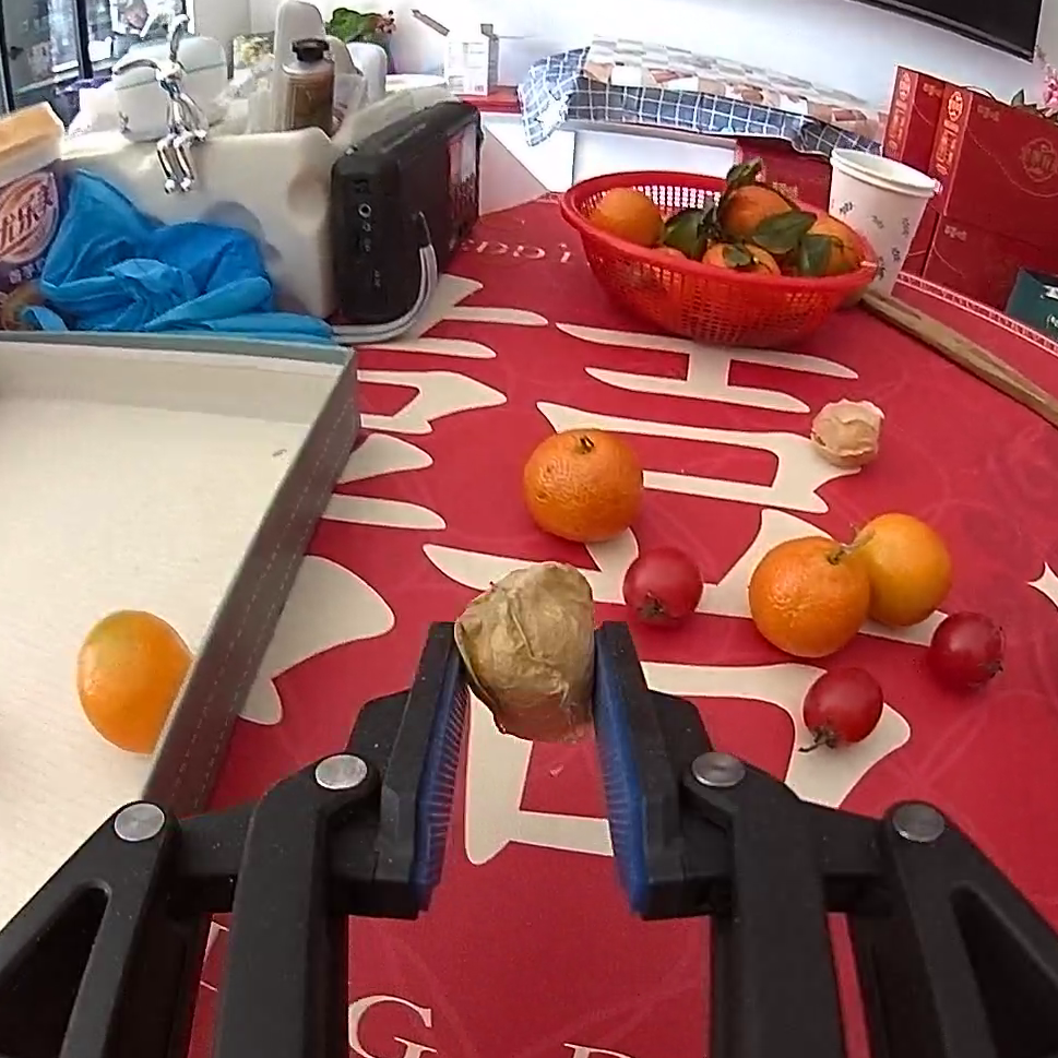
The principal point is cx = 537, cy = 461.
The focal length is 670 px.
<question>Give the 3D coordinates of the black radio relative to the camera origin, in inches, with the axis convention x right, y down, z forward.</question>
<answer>[-2.0, -4.5, 11.2]</answer>
